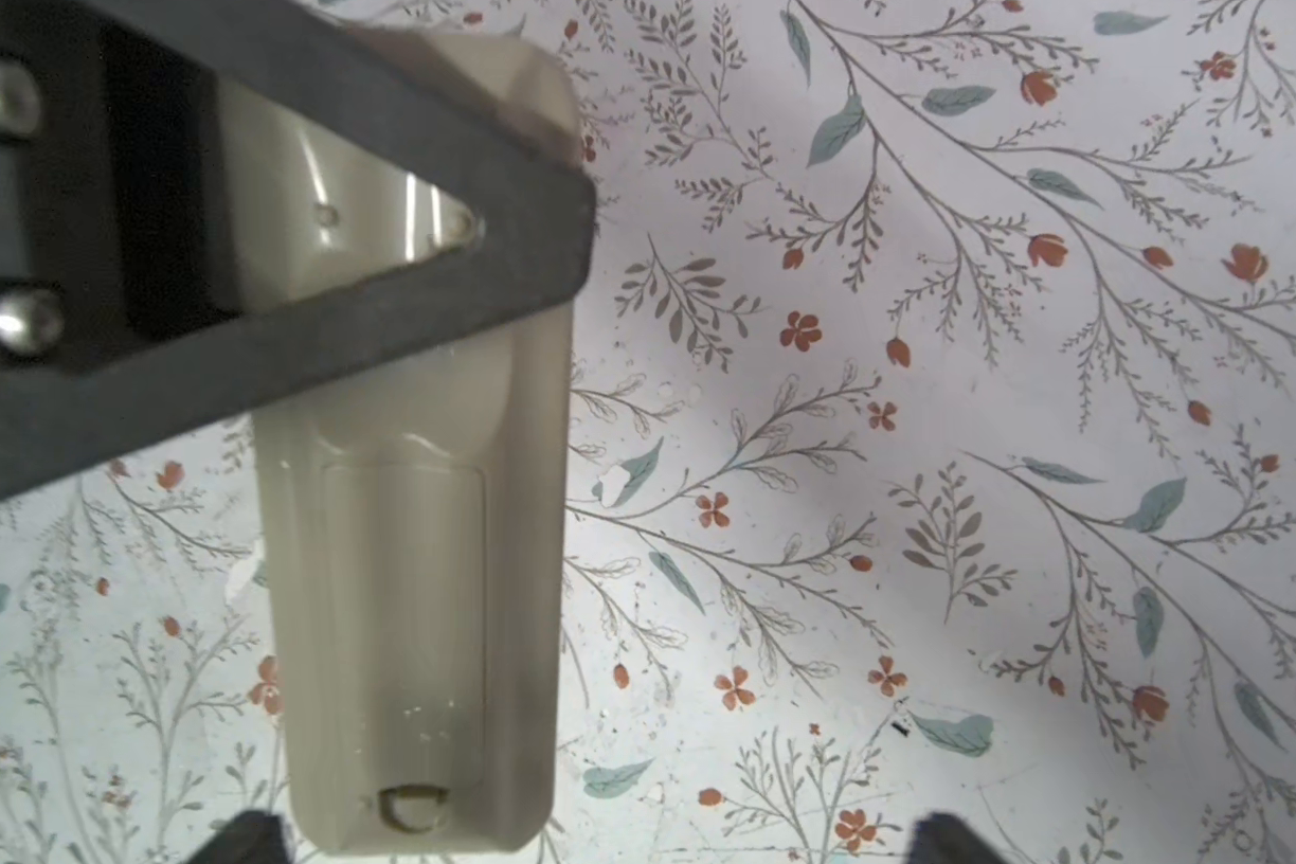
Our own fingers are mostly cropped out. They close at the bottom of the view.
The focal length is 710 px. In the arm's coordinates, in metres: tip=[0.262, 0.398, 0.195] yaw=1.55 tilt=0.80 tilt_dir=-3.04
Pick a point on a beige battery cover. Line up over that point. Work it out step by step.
Beige battery cover: at (412, 460)
Going straight down, the gripper lands at: (651, 759)
Offset right in the picture: about -0.025 m
Offset up in the picture: about 0.049 m
Picture right, in the arm's axes = (cos(yaw), sin(yaw)) = (cos(1.55), sin(1.55)) = (0.021, 1.000)
Picture up, in the arm's axes = (-sin(yaw), cos(yaw)) = (-1.000, 0.021)
Move = offset right * picture right + offset up * picture up = -0.025 * (0.021, 1.000) + 0.049 * (-1.000, 0.021) = (-0.050, -0.024) m
Goal = tip + move = (0.262, 0.398) + (-0.050, -0.024) = (0.212, 0.374) m
Length of the move = sqrt((-0.050)^2 + (-0.024)^2) = 0.055 m
Already lined up (within 0.02 m)? 0.055 >= 0.02, so no
